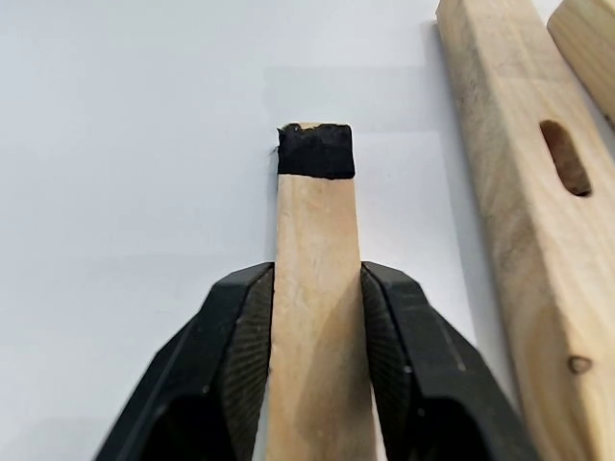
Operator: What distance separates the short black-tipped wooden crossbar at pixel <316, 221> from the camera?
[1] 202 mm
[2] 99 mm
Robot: [2] 99 mm
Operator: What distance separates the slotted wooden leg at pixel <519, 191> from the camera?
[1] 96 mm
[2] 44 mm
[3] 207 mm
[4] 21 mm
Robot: [1] 96 mm
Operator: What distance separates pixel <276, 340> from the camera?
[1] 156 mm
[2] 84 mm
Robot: [2] 84 mm
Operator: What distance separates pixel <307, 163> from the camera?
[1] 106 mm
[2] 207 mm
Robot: [1] 106 mm
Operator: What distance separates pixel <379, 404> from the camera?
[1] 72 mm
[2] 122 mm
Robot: [1] 72 mm
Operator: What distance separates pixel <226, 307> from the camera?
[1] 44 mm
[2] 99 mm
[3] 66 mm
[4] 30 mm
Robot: [3] 66 mm
